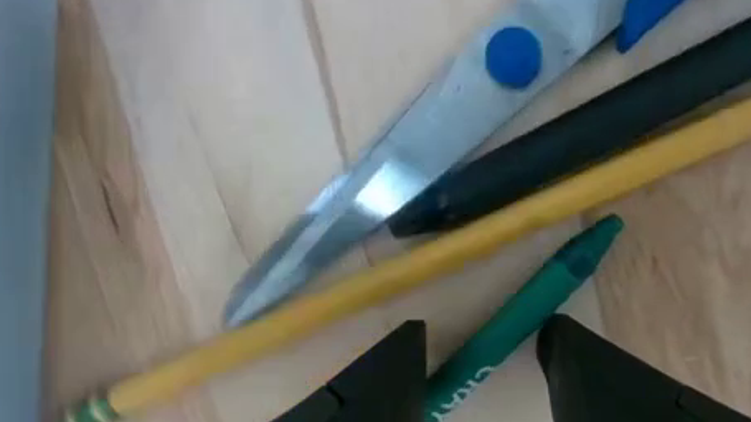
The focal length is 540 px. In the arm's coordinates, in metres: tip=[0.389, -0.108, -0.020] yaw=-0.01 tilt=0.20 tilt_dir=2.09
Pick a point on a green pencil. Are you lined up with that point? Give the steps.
Green pencil: pixel (524, 322)
Spot straight below the gripper: (491, 345)
Gap right in the picture ≈ 0.006 m
Gap up in the picture ≈ 0.010 m
Picture right, in the arm's axes = (cos(yaw), sin(yaw)) = (cos(-0.01), sin(-0.01)) = (1.000, -0.010)
Picture up, in the arm's axes = (-sin(yaw), cos(yaw)) = (0.010, 1.000)
Move = gap right * picture right + gap up * picture up = 0.006 * (1.000, -0.010) + 0.010 * (0.010, 1.000) = (0.006, 0.010) m
Goal = tip + move = (0.389, -0.108) + (0.006, 0.010) = (0.395, -0.098) m
Length of the move = sqrt(0.006^2 + 0.010^2) = 0.012 m
Lined up (within 0.02 m)? 0.012 < 0.02, so yes
